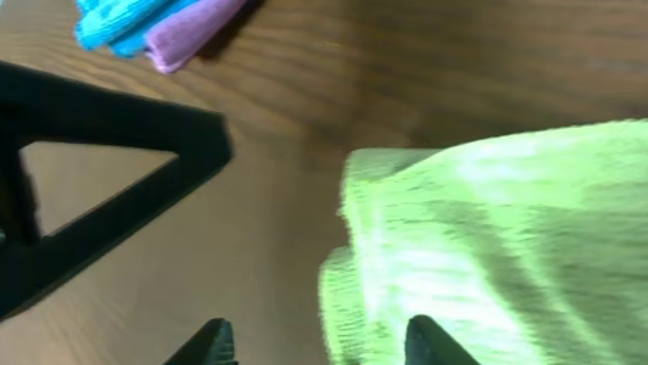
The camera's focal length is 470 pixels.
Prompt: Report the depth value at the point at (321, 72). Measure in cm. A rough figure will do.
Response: 25

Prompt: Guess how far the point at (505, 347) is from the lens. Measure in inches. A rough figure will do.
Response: 5

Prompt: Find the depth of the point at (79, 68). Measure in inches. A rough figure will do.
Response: 17

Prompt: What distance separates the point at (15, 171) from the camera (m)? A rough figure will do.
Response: 0.13

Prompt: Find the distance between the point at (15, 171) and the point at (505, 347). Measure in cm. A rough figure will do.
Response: 14

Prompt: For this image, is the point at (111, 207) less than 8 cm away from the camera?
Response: No.

